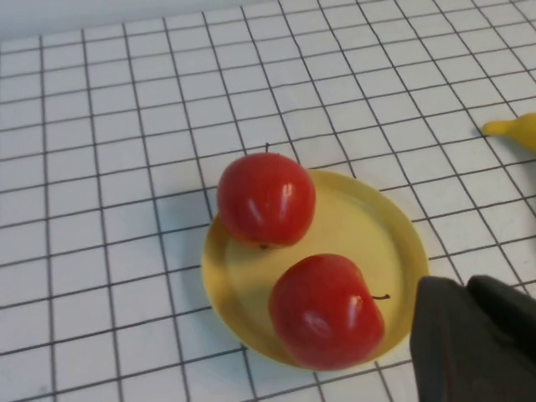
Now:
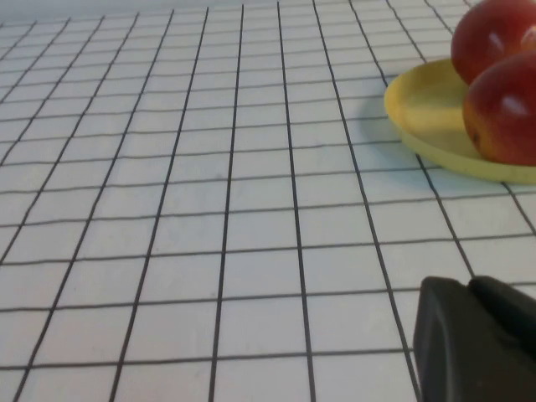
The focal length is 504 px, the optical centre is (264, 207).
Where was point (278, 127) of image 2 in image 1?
[99, 291]
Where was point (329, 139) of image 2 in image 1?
[154, 311]
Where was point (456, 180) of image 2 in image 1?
[272, 365]
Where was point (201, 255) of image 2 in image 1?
out of view
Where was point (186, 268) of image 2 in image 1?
out of view
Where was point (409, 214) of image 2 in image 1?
out of view
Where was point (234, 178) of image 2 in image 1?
[59, 391]
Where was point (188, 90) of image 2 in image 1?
out of view
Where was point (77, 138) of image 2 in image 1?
out of view
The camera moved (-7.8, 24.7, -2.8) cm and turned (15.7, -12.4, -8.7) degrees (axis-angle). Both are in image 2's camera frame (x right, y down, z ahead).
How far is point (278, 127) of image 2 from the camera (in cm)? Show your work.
In image 1: (99, 291)
Lens distortion: small
With the camera's turn undone = (99, 291) rotated by (-15.7, 12.4, 8.7) degrees = (184, 416)
Parallax in y = 416 - 127 = 289 px
Pixels from centre = 416 - 207 = 209 px
Depth = (focal length * move down - pixels from centre * move ahead) / parallax = (504 * 24.7 - 209 * (-2.8)) / 289 = (12448.8 - (-585.2)) / 289 = 13034 / 289 = 45.1 cm
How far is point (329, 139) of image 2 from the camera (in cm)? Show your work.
In image 1: (154, 311)
Lens distortion: small
With the camera's turn undone = (154, 311) rotated by (-15.7, 12.4, 8.7) degrees = (234, 451)
Parallax in y = 451 - 139 = 312 px
Pixels from centre = 451 - 207 = 244 px
Depth = (focal length * move down - pixels from centre * move ahead) / parallax = (504 * 24.7 - 244 * (-2.8)) / 312 = (12448.8 - (-683.2)) / 312 = 13132 / 312 = 42.1 cm
